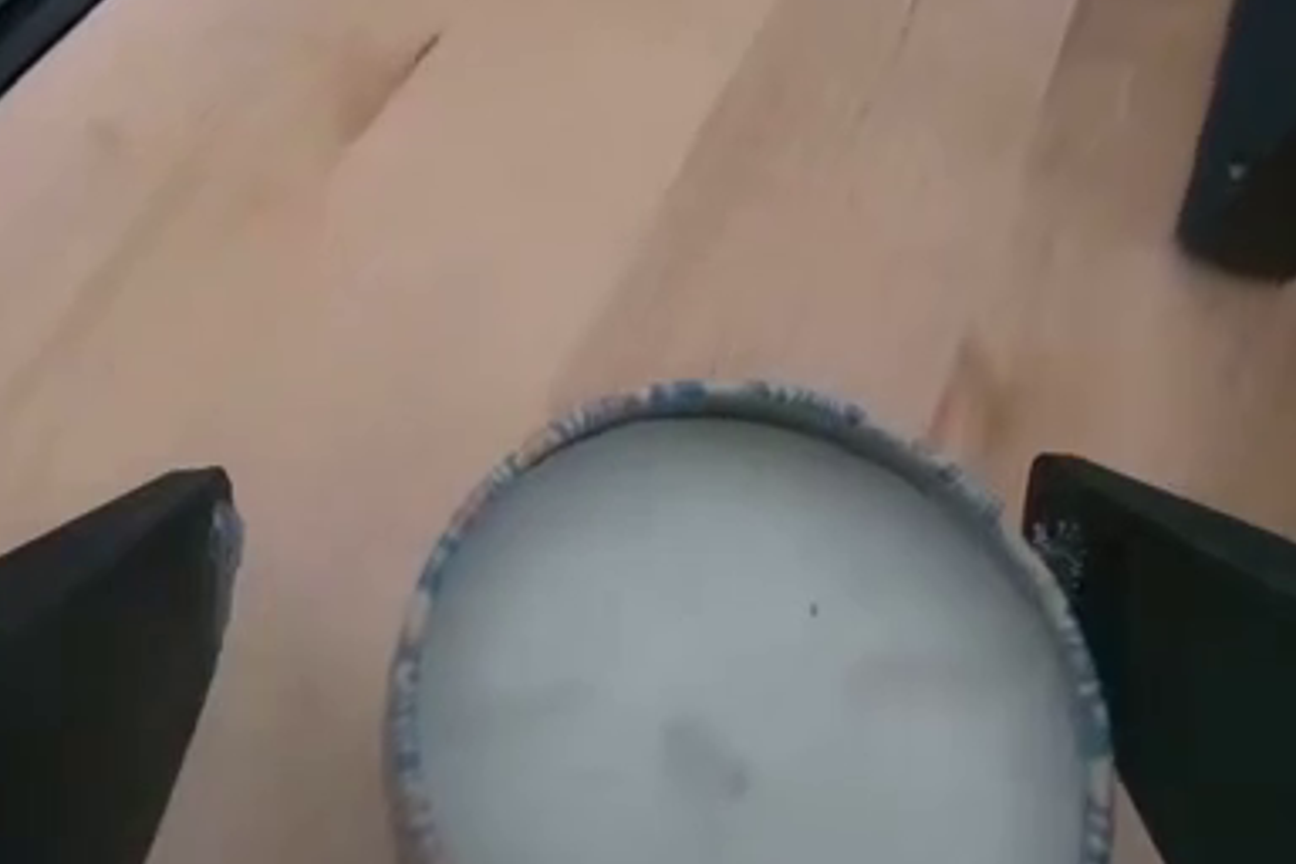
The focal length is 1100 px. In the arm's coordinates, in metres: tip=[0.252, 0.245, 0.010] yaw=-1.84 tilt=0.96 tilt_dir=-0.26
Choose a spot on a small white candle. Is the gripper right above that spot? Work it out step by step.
Small white candle: at (750, 649)
Where the gripper would land: (642, 496)
Gap right in the picture ≈ 0.008 m
Gap up in the picture ≈ -0.018 m
Picture right, in the arm's axes = (cos(yaw), sin(yaw)) = (cos(-1.84), sin(-1.84)) = (-0.266, -0.964)
Picture up, in the arm's axes = (-sin(yaw), cos(yaw)) = (0.964, -0.266)
Move = gap right × picture right + gap up × picture up = 0.008 × (-0.266, -0.964) + (-0.018) × (0.964, -0.266) = (-0.019, -0.003) m
Target = tip + move = (0.252, 0.245) + (-0.019, -0.003) = (0.233, 0.242) m
Length of the move = √((-0.019)² + (-0.003)²) = 0.019 m
Lined up (within 0.02 m)? 0.019 < 0.02, so yes
